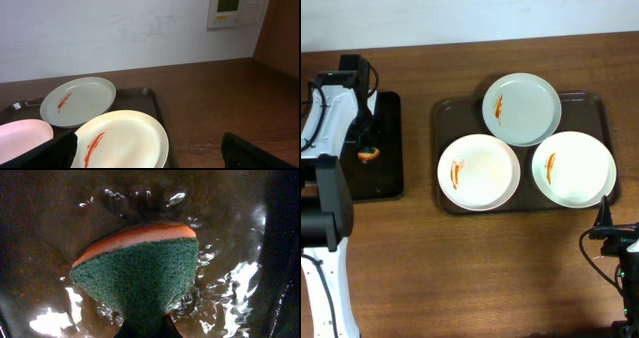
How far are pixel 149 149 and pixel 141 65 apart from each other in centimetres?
41.2

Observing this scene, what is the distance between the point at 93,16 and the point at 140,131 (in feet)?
1.43

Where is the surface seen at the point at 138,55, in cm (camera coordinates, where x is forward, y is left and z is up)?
(62.0, 3.9, 11.3)

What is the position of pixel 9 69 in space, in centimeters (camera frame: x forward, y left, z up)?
(57.3, 52.9, 5.2)

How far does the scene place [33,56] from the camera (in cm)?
56.3

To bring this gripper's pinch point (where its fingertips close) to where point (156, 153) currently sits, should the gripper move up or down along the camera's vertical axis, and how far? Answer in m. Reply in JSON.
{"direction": "down", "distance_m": 0.091}

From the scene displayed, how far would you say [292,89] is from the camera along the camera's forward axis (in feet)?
1.47

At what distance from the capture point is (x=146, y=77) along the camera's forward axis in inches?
22.07

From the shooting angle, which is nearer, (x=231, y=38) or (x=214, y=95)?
(x=214, y=95)

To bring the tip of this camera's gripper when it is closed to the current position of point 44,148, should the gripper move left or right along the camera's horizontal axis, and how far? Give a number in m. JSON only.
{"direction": "left", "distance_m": 0.048}

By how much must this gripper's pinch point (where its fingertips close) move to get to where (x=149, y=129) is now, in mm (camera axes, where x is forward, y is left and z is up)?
(222, -3, -63)

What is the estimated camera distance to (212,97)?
16.95 inches

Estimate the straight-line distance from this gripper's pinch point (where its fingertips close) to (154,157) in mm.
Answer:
195

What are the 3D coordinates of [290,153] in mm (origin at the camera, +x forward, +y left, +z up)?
(269, -255, -125)

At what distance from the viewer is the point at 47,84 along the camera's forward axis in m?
0.55

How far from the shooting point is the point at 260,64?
2.027ft

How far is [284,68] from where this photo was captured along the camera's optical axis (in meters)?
0.57

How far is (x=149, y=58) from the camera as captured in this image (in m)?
0.63

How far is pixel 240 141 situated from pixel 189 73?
0.52 metres

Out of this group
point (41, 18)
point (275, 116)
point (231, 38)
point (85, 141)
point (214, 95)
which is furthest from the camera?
point (231, 38)

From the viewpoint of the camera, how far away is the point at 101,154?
0.28 meters

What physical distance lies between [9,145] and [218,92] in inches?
20.62

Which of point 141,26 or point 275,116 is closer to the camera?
point 275,116

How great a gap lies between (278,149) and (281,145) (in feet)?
0.04

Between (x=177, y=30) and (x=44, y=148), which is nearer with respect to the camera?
(x=44, y=148)

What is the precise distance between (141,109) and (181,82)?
189mm

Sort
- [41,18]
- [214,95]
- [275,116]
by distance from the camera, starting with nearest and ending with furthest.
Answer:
[275,116]
[214,95]
[41,18]
